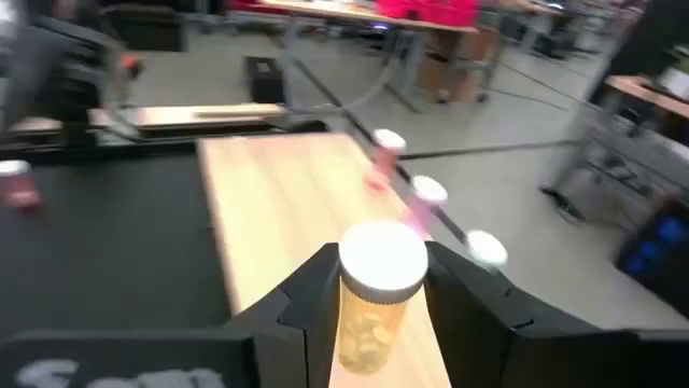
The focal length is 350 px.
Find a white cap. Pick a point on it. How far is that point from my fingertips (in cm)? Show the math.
Where the fingertips would meet: pixel (379, 255), depth ≈ 10.9 cm
White cap: pixel (383, 253), depth ≈ 9.6 cm
Forward = object depth - fingertip depth = 9.6 - 10.9 = -1.3 cm
Right of the fingertips ≈ 0.0 cm
Down from the fingertips ≈ -0.3 cm
Distance = √(forward² + right² + down²) = √((-1.3)² + 0.0² + (-0.3)²) = 1.3 cm
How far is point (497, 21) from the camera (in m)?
3.32
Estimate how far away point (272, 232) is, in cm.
32.0
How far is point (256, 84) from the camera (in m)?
2.72
